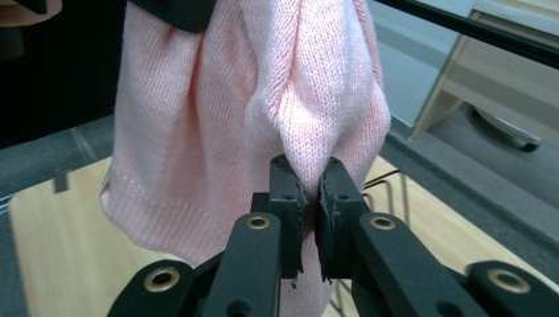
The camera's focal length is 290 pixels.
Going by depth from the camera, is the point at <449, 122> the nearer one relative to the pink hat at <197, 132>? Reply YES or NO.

NO

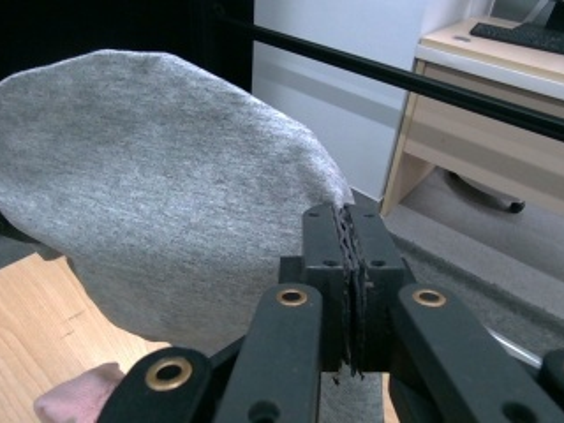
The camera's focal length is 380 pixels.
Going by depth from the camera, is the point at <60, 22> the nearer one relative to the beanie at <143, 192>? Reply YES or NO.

NO

